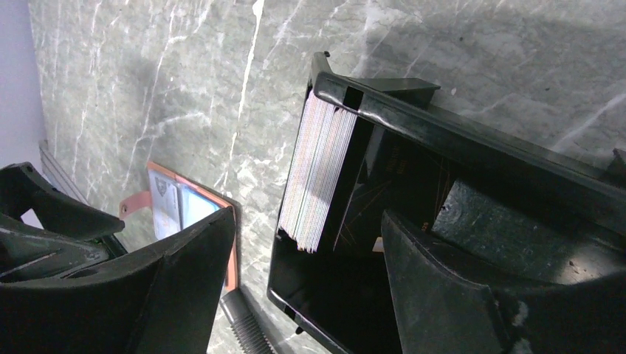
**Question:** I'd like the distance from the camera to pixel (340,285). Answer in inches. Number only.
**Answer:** 7

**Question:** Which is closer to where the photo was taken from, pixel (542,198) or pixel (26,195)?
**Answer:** pixel (542,198)

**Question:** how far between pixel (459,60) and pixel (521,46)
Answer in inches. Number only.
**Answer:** 1

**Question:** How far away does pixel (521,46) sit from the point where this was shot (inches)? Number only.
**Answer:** 6

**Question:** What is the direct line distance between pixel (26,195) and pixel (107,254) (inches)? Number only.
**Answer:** 5

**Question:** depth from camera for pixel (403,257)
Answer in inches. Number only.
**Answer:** 4

